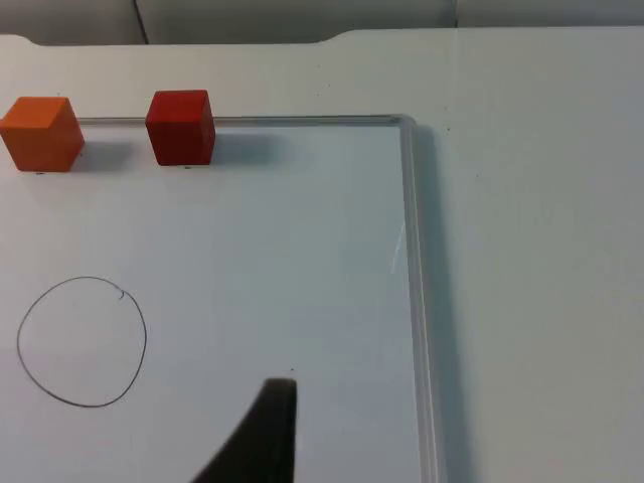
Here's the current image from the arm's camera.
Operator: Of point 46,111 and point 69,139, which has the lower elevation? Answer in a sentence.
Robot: Point 69,139 is lower.
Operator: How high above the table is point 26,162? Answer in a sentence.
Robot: It's 20 millimeters up.
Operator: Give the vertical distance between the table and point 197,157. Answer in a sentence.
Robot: It's 17 millimeters up.
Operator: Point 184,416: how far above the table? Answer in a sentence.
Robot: It's 0 millimeters up.
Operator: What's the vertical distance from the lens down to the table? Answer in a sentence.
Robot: The camera is at 372 millimeters.
